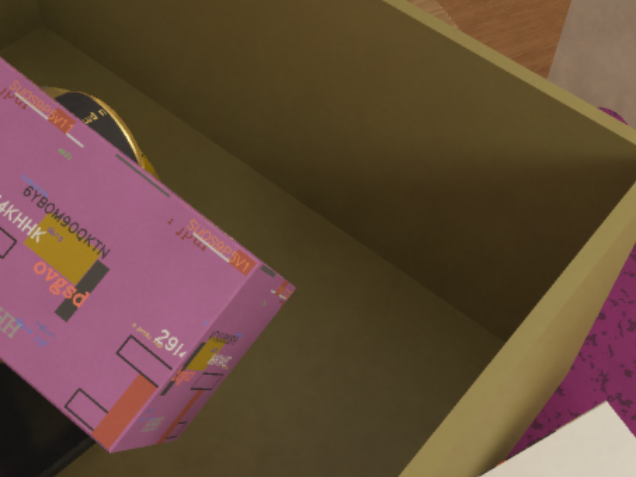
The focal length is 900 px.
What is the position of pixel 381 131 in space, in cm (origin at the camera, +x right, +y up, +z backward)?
(3.0, 5.0, -41.8)

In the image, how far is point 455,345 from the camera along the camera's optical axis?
0.46 metres

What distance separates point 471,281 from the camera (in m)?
0.45

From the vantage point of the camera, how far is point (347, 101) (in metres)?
0.42

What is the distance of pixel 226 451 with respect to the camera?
1.389 feet

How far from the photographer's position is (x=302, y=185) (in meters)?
0.50

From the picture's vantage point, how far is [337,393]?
44.1 centimetres

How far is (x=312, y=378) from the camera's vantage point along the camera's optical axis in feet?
1.46

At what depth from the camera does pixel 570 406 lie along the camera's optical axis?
0.44 meters

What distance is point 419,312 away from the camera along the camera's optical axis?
1.541 feet

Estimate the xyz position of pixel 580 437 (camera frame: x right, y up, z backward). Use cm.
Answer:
(10.3, -7.8, -34.7)
